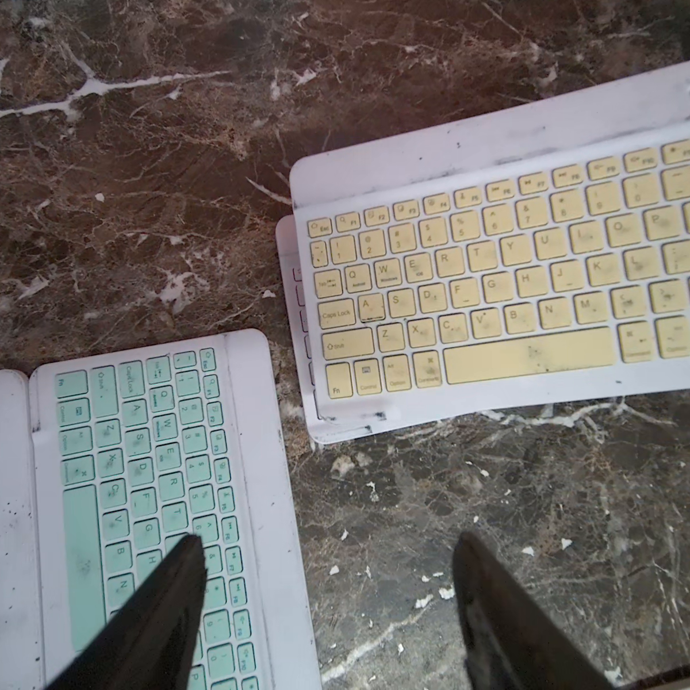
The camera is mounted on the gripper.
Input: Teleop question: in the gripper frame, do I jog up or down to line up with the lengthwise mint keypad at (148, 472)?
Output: down
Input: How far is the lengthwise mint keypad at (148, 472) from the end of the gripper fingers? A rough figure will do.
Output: 0.18 meters
